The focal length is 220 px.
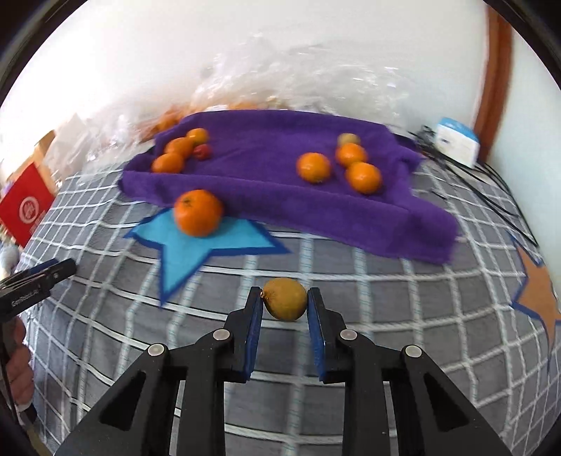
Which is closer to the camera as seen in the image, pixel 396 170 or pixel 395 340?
pixel 395 340

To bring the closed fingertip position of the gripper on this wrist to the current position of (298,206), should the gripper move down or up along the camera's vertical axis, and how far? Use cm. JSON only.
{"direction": "up", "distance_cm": 6.2}

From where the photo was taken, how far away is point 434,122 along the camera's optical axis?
375 millimetres

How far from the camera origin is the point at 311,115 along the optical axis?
290 mm

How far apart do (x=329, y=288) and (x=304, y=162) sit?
0.423 feet

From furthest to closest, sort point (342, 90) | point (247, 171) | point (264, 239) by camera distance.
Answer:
point (342, 90), point (247, 171), point (264, 239)

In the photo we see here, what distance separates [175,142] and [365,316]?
0.296m

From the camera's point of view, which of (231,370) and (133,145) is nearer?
(231,370)

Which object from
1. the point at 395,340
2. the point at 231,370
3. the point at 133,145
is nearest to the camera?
the point at 231,370

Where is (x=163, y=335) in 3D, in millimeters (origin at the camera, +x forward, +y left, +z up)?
(121, 84, -67)

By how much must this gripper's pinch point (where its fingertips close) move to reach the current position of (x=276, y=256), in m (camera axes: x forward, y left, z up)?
(0.039, 0.008, 0.023)

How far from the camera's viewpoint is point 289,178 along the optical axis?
225 millimetres

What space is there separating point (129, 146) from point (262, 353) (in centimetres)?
39.6

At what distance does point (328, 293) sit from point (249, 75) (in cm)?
42.3

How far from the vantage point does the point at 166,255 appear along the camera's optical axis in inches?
6.66

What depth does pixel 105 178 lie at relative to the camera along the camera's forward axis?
0.855 ft

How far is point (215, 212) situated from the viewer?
6.86 inches

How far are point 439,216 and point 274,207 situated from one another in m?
0.139

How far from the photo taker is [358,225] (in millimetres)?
161

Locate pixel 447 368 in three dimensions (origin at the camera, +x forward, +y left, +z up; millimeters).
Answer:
(97, -113, -90)

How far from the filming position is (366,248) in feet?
0.547

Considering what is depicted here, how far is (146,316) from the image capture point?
0.425 feet

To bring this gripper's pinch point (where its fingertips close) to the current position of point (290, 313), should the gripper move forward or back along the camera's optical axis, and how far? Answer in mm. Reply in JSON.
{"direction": "back", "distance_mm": 23}

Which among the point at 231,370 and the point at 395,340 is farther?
the point at 395,340

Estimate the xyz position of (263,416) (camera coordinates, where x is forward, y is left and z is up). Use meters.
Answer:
(0.091, 0.012, -0.100)

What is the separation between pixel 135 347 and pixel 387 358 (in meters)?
0.157

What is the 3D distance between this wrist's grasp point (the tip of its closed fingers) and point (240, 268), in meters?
0.050
